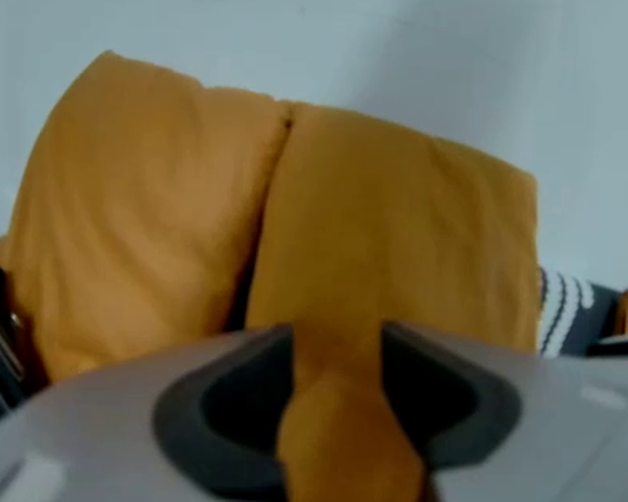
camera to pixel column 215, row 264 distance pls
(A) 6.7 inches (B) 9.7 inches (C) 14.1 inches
B
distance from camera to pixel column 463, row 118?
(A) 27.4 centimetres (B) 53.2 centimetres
A
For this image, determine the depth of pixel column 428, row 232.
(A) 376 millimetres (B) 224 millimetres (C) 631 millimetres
B
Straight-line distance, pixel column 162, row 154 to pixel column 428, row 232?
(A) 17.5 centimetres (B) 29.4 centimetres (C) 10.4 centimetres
B
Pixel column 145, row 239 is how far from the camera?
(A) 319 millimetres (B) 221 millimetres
B
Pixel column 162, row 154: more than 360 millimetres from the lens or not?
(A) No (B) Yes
A
